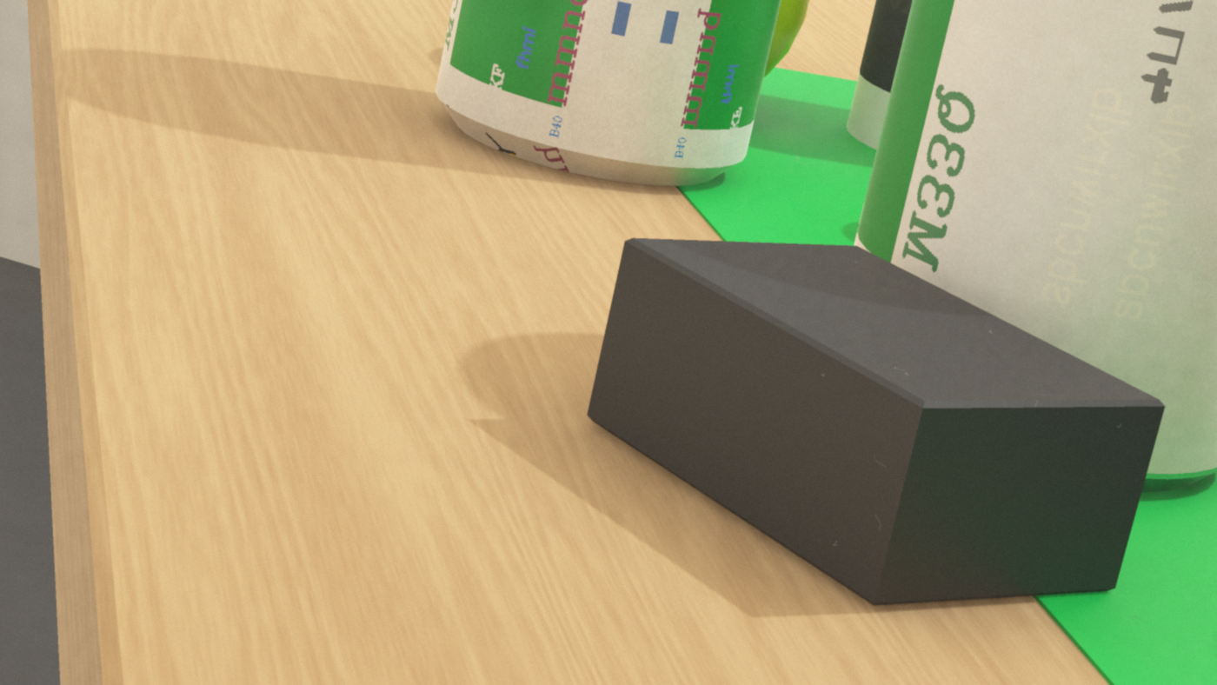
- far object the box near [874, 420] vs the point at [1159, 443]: the point at [1159, 443]
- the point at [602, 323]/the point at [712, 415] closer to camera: the point at [712, 415]
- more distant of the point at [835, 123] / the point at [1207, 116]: the point at [835, 123]
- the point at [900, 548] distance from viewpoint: 16.4 inches
